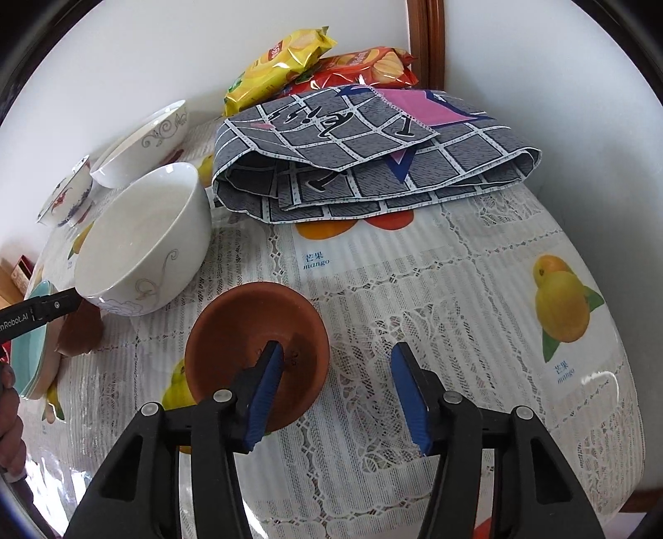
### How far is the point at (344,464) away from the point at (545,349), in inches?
~5 in

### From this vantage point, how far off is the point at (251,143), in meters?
Looks like 0.13 m.

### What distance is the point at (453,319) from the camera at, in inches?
5 in from the camera.

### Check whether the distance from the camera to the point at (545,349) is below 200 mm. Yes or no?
Yes.

